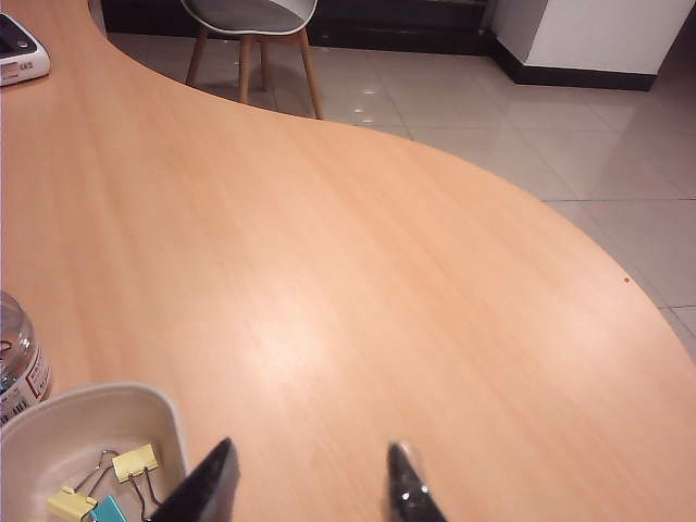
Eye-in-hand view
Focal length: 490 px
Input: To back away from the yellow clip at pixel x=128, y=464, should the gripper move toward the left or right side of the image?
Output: Right
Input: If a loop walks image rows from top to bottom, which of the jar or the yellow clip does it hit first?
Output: The jar
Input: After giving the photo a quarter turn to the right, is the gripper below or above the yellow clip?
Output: Below
